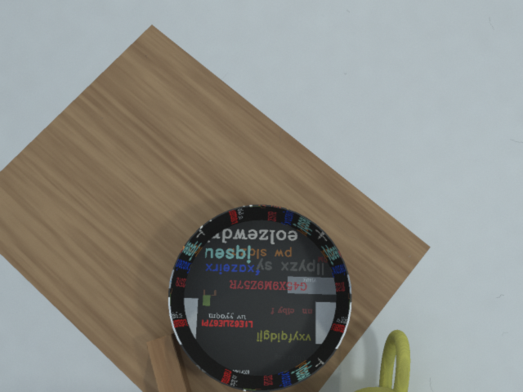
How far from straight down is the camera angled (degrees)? approximately 13 deg
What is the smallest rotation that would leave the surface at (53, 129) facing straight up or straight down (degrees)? approximately 0 deg
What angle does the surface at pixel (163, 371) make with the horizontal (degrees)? approximately 0 deg
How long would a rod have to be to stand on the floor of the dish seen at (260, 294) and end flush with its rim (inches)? approximately 1.7 inches
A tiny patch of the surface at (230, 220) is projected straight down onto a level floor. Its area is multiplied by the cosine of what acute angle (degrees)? approximately 82 deg
